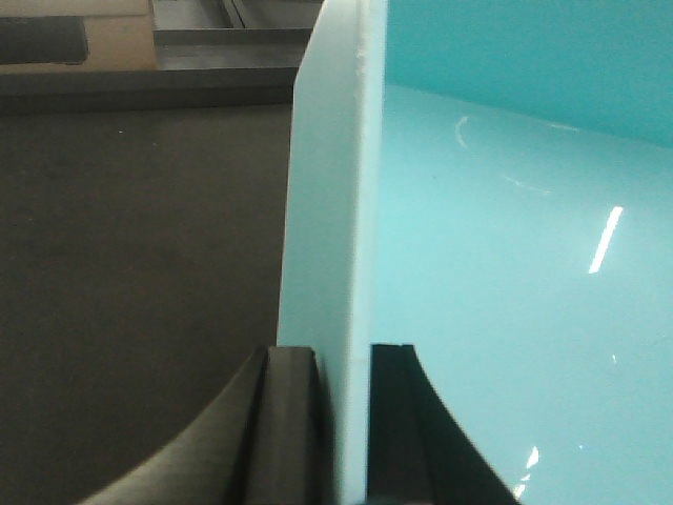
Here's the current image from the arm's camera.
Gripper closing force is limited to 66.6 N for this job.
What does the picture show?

A close view of dark gripper fingers at the rim of a light turquoise container, with a dark surface to the left.

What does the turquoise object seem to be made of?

It seems to be made of smooth, shiny plastic.

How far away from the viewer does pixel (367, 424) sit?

Approximately 85 mm

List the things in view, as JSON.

["light turquoise container", "gripper fingers", "dark brown-grey surface", "beige object with a dark panel"]

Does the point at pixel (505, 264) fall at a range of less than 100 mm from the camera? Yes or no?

No

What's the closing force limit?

66.6 N

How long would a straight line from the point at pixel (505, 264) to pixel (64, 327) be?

Approximately 491 mm

